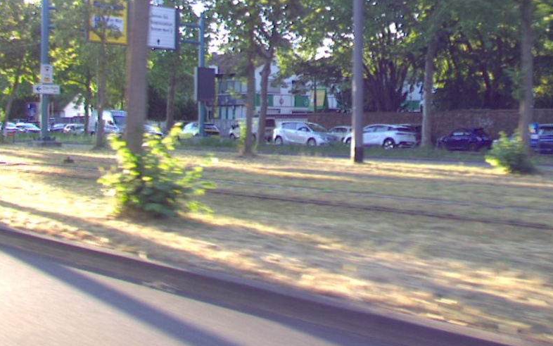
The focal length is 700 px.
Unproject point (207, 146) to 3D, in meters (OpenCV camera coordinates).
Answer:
(-3.71, -1.41, 39.06)

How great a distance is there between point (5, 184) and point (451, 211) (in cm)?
968

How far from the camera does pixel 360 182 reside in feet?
50.6

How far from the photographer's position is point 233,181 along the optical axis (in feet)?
51.4

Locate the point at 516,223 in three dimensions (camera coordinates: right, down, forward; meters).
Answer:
(3.12, 0.64, 8.97)

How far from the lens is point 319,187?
1397 centimetres

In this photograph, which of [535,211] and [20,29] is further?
[20,29]

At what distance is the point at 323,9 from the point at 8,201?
25712 mm

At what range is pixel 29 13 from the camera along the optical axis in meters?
36.1

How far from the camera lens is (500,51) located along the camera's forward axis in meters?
45.5

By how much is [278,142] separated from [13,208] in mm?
31625

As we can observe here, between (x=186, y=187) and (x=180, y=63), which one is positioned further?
(x=180, y=63)

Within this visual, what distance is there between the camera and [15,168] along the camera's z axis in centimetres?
2040

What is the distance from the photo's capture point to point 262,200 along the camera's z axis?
12179 mm

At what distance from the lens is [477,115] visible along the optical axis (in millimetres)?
45203

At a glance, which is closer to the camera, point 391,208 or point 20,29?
point 391,208

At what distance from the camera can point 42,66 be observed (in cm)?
3420

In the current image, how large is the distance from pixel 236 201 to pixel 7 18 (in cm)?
2887

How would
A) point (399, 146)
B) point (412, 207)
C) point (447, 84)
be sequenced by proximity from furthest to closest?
point (447, 84), point (399, 146), point (412, 207)

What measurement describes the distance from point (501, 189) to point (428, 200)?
101 inches

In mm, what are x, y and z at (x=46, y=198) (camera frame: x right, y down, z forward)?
(-3866, 390, 12389)

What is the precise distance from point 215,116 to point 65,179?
5544 cm

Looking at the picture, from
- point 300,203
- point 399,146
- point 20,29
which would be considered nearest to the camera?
point 300,203
